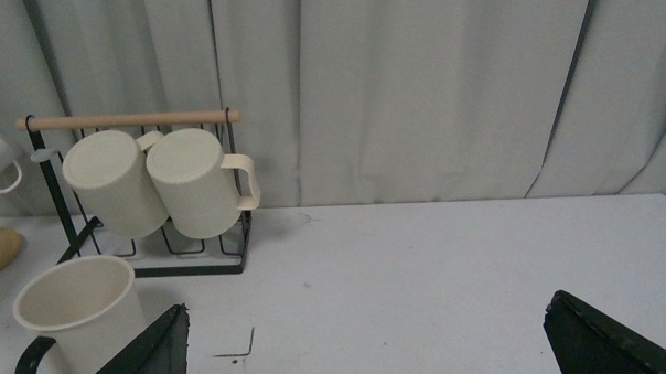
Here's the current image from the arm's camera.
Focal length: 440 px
Prompt: Fingertips to the cup at 82,307, what's the distance? (in millimetres) Digits only.
Response: 388

